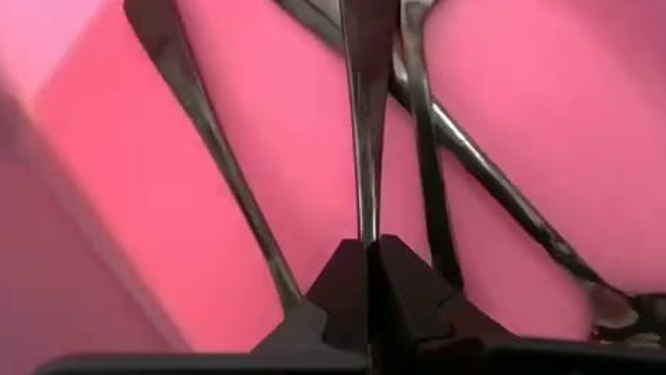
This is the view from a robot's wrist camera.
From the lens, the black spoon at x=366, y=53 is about 11.9 cm away.
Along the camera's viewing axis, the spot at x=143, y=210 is 14.7 cm out.
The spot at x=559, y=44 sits 12.0 cm from the camera.
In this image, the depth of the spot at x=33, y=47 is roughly 15.7 cm.
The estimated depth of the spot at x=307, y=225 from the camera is 13.6 cm.
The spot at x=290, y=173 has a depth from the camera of 13.7 cm.
